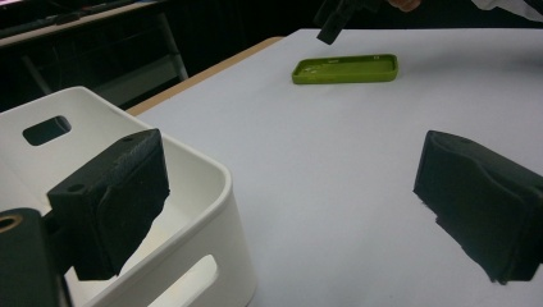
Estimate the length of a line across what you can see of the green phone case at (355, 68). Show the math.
Actual size ≈ 15.8 cm
Edges: (292, 72), (397, 67)
Size in the image = √((397 - 292)² + (72 - 67)²) = 105 px
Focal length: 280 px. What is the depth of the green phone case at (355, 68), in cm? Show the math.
Distance from the camera = focal length × actual size / size in the image = 280 × 15.8 / 105 = 42.1 cm
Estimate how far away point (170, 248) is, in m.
0.109
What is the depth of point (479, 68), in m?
0.373
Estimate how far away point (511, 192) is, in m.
0.062
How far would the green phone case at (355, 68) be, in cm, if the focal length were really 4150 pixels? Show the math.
Distance from the camera = focal length × actual size / size in the image = 4150 × 15.8 / 105 = 624.5 cm
